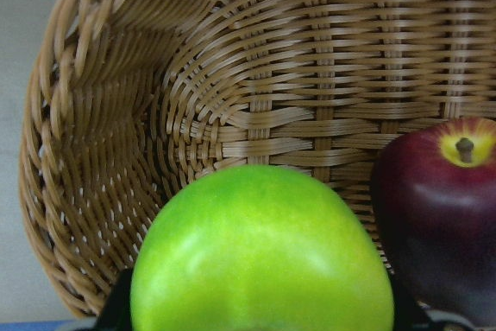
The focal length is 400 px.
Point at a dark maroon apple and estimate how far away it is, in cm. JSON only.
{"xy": [433, 177], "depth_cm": 16.1}
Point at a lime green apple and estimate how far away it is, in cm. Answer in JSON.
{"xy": [255, 255], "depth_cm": 11.1}
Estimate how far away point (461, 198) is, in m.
0.153
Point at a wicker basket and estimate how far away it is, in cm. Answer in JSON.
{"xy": [204, 50], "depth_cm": 19.7}
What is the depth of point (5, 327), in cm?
25.3
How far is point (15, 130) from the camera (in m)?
0.215
